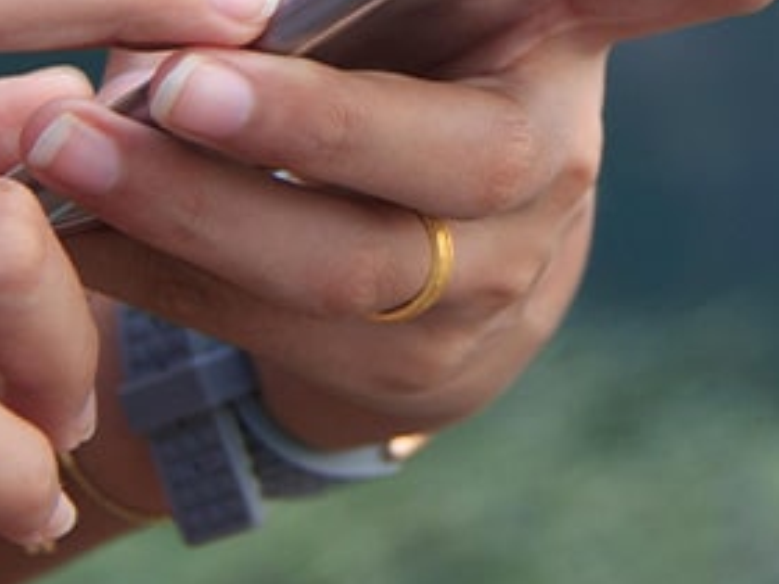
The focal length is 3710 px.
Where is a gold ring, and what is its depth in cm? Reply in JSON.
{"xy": [435, 273], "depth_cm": 48.3}
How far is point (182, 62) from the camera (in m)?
0.439
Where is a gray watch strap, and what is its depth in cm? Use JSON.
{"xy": [223, 432], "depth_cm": 56.1}
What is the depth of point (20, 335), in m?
0.423
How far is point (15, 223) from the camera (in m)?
0.414
